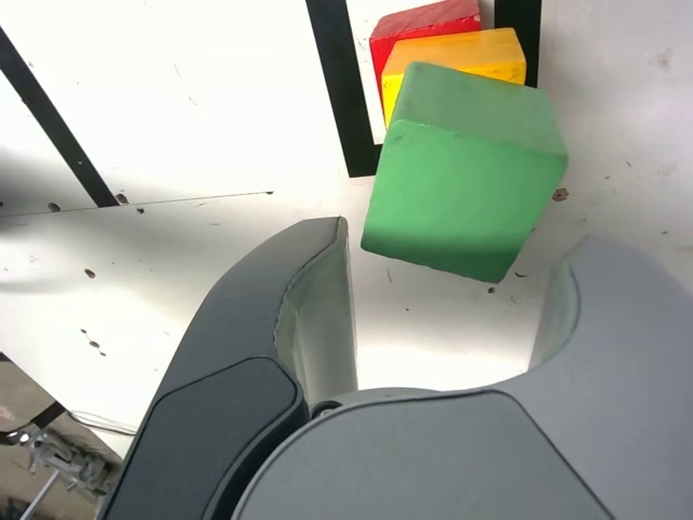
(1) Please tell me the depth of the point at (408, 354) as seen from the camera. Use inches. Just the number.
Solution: 13.2
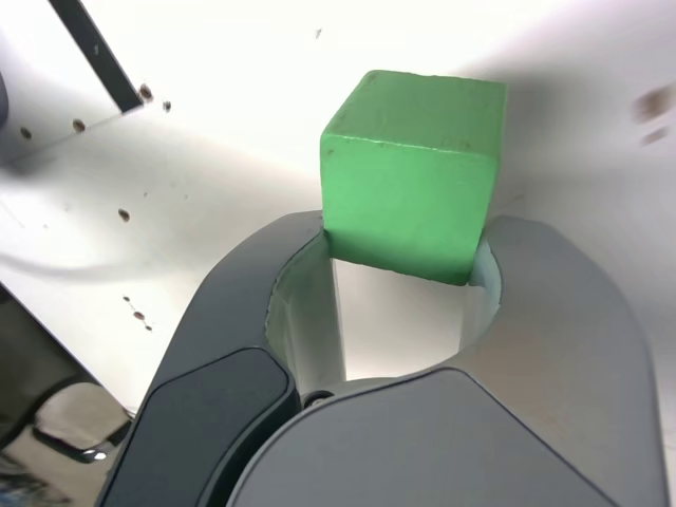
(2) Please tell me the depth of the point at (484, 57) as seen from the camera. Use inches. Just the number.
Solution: 7.0
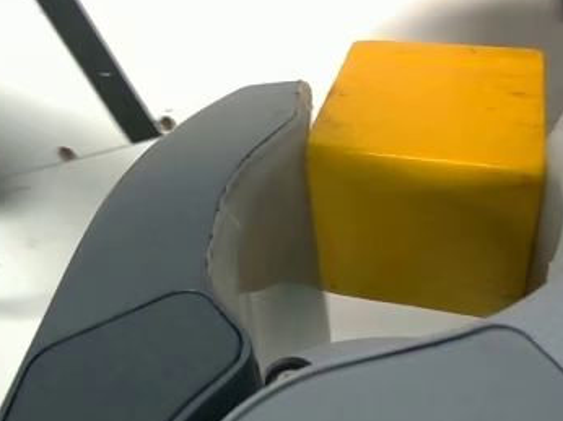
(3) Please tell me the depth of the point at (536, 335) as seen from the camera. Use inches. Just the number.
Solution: 2.4
